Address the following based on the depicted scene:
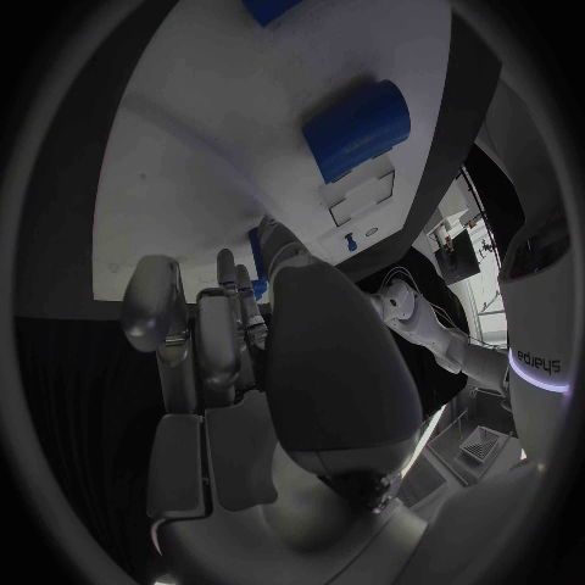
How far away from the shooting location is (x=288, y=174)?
4.30 inches

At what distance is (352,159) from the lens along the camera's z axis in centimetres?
7.6

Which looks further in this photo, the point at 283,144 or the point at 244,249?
the point at 244,249

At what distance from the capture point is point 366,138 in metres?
0.067

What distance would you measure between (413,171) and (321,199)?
11.4 cm

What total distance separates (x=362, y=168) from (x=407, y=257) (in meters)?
1.454

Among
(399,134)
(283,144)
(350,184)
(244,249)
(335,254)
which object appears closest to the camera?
(399,134)

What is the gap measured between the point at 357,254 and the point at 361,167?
26.6cm

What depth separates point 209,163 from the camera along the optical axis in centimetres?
7.2

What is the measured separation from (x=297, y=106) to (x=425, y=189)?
23.5 cm

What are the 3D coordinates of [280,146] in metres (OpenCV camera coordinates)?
(-0.004, -0.072, 0.087)

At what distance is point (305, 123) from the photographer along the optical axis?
78mm

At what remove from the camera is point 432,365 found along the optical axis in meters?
1.007

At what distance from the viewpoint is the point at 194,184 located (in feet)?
0.256

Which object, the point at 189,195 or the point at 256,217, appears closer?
the point at 189,195

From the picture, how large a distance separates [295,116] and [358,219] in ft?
0.493

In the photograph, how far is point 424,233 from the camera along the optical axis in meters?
1.265

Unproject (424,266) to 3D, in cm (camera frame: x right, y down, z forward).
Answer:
(123.0, -18.1, 118.0)

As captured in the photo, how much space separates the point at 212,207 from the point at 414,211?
1.088ft

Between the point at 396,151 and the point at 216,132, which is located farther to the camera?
the point at 396,151

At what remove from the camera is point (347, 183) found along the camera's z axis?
119 mm

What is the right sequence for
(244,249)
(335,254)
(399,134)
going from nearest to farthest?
(399,134), (244,249), (335,254)

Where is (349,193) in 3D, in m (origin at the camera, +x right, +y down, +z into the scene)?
(0.052, -0.068, 0.127)
